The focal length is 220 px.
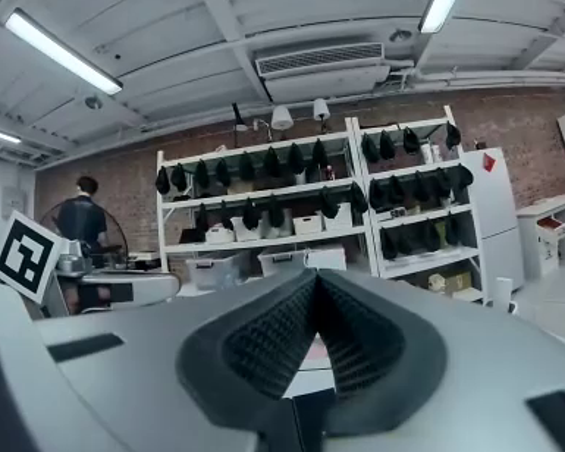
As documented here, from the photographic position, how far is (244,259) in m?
2.558

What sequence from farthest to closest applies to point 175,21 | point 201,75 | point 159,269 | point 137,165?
point 137,165, point 159,269, point 201,75, point 175,21

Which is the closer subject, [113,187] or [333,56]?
[333,56]

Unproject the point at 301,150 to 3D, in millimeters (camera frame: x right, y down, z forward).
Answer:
(176, -728, 2062)

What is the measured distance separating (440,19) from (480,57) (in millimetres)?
1898

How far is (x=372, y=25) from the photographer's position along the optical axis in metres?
1.506

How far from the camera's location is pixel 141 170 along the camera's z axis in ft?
10.657

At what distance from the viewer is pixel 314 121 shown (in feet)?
8.625

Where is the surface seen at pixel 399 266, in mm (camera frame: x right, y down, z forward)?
(1051, 412, 1902)

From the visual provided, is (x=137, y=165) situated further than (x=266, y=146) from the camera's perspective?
Yes

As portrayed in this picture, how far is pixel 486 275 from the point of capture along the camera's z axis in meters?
1.710

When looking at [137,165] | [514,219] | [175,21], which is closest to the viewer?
[175,21]

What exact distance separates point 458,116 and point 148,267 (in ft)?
15.331

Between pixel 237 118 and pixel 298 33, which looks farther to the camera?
pixel 237 118

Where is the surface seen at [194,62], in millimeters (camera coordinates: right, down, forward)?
(-1088, -1778, 2040)

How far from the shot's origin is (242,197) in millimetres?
2105

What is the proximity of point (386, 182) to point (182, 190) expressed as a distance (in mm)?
2034

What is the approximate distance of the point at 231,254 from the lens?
2.457 meters

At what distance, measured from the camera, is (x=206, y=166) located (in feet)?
7.404

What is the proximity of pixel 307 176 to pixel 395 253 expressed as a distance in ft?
3.571

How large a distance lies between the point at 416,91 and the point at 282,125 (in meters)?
1.857

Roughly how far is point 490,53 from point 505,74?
0.408 meters

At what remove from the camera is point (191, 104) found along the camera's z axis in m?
2.972
